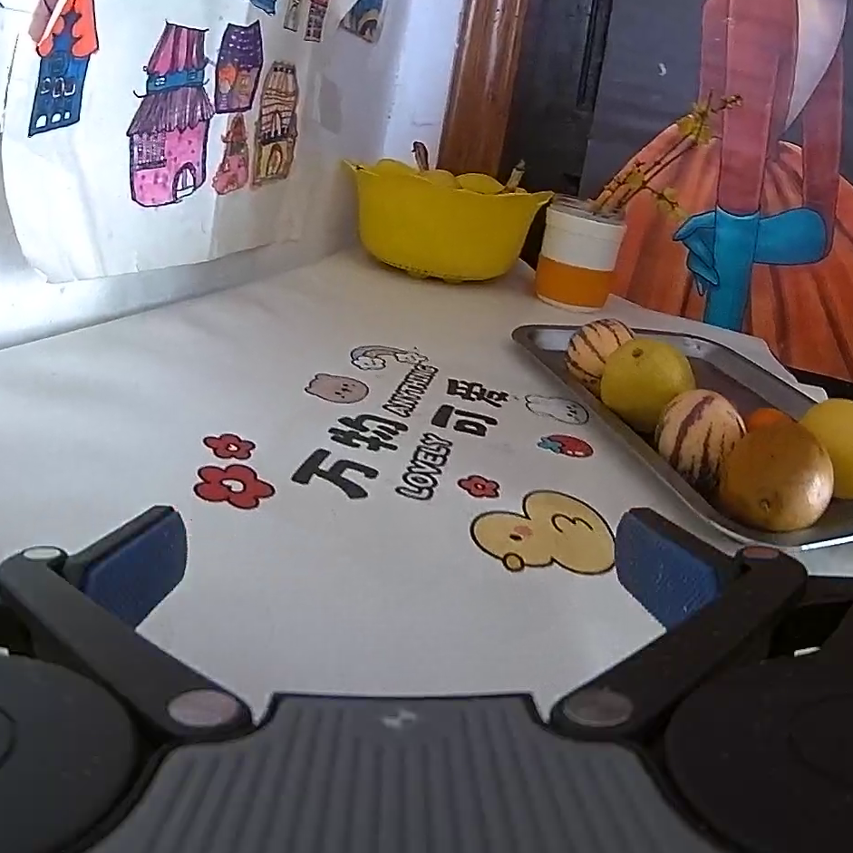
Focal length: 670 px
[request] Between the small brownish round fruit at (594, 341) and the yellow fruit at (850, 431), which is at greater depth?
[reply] The small brownish round fruit is more distant.
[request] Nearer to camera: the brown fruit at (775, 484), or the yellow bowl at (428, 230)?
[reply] Going with the brown fruit.
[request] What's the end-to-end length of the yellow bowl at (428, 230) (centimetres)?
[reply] Looks like 16.4 centimetres.
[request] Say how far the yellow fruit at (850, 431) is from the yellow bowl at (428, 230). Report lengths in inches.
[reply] Roughly 16.3 inches.
